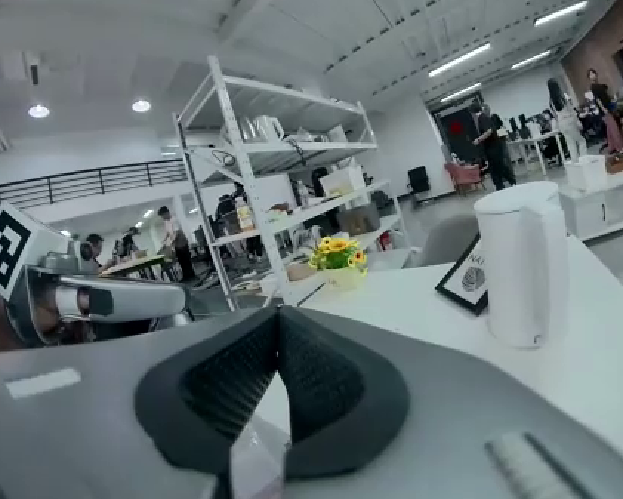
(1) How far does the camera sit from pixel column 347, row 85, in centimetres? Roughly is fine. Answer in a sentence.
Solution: Pixel column 347, row 85 lies at roughly 334 centimetres from the camera.
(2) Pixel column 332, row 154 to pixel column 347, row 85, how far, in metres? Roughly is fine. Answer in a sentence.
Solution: Measured point to point, pixel column 332, row 154 and pixel column 347, row 85 are 2.56 metres apart.
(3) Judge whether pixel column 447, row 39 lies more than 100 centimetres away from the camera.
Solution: Yes
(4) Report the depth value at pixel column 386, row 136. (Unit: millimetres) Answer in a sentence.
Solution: The z-distance from the camera to pixel column 386, row 136 is 5055 millimetres.
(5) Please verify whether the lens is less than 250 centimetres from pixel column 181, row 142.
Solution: Yes
